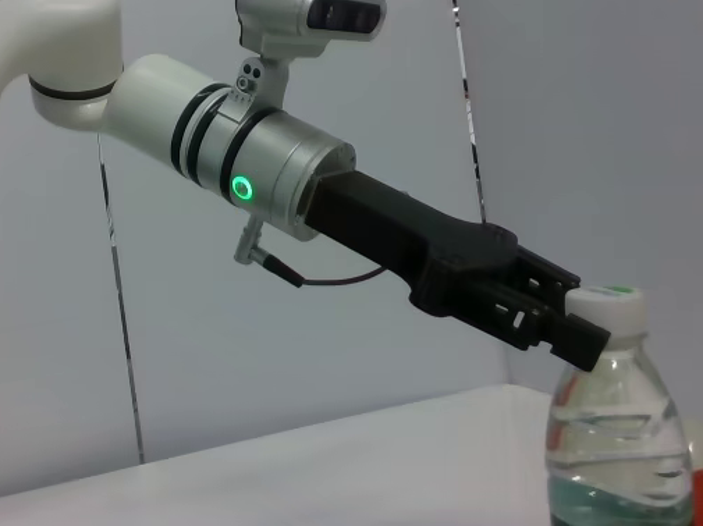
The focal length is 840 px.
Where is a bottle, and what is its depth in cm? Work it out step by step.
Location: (620, 443)
Edges: (550, 406), (675, 406)
Apparent size = 675 − 550 = 125 px
Real size ≈ 5.2 cm
Depth = focal length × real size / apparent size = 840 × 5.2 / 125 = 34.9 cm
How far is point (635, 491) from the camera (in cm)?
34.5
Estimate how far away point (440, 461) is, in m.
0.709
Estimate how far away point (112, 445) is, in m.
0.826
